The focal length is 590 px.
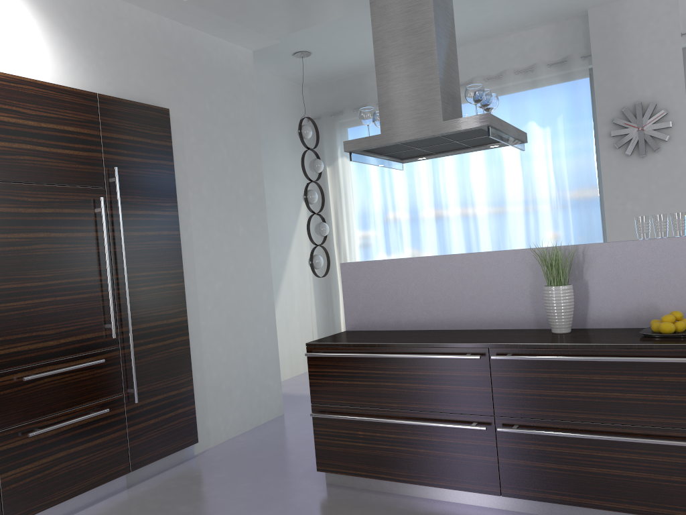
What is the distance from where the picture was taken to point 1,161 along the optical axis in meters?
3.19

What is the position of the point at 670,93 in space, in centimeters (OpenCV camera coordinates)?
(298, -149, 539)

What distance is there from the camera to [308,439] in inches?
175

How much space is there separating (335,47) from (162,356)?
3741 millimetres

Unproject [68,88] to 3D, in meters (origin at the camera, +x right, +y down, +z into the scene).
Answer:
(-1.64, -1.01, 3.56)

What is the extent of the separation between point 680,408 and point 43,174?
11.3 ft

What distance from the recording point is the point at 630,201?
18.4 ft

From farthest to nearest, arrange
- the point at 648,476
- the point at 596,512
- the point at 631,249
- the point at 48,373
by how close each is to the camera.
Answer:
the point at 48,373 → the point at 631,249 → the point at 596,512 → the point at 648,476

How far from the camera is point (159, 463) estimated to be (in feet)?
13.2

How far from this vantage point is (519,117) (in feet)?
20.2

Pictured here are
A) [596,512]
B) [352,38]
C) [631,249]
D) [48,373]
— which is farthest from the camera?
[352,38]

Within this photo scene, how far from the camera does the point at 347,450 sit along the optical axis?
3.40 metres

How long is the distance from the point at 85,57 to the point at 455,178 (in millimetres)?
3996

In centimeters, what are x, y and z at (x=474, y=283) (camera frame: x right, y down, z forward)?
(77, 15, 345)

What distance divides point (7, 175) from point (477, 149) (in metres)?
3.01

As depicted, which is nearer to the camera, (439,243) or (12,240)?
(12,240)

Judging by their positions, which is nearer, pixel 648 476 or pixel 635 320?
pixel 648 476

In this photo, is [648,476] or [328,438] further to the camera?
[328,438]

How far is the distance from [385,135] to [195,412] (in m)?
2.40

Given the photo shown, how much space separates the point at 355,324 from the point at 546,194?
3133mm

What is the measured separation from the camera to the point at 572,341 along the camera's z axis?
2.80 metres

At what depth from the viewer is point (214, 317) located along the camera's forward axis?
15.0 ft

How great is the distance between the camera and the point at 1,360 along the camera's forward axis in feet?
10.2
